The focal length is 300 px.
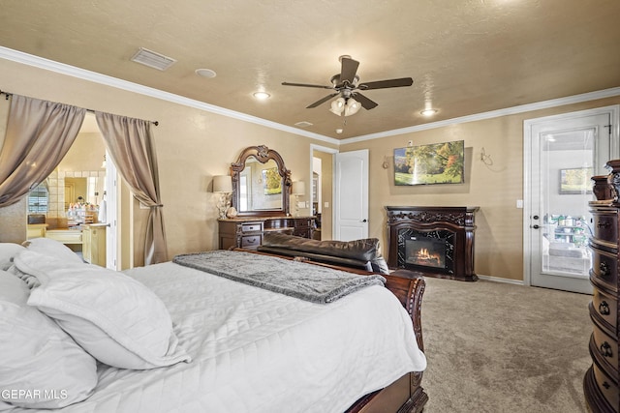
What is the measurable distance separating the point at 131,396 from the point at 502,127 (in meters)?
5.47

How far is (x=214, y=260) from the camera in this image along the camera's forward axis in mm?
2318

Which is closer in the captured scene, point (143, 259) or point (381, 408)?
point (381, 408)

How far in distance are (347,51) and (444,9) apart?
34.6 inches

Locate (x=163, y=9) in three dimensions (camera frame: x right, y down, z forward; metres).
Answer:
(-1.09, -1.47, 2.25)

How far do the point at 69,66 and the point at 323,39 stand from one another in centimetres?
265

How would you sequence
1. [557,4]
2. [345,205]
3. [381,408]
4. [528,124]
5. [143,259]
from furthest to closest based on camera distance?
[345,205]
[528,124]
[143,259]
[557,4]
[381,408]

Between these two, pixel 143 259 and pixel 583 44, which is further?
pixel 143 259

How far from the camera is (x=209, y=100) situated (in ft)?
13.6

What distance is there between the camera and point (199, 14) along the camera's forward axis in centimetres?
230

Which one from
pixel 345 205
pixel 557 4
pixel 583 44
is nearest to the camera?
pixel 557 4

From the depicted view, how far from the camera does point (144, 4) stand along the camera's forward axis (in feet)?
7.19

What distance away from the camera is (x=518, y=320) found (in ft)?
10.2

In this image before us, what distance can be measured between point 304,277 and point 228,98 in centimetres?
317

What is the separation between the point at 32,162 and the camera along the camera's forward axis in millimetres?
2900

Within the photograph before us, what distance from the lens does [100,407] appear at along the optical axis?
2.35 ft

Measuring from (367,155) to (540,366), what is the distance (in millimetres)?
4641

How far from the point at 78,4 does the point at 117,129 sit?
151 cm

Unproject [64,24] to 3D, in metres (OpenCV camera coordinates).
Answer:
(-1.97, -1.46, 2.42)

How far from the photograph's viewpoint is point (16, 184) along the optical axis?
2.82 meters

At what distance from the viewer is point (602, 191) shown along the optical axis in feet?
6.22

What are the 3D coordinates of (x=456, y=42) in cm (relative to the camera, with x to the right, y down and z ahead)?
(130, -146, 266)

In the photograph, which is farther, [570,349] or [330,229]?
[330,229]
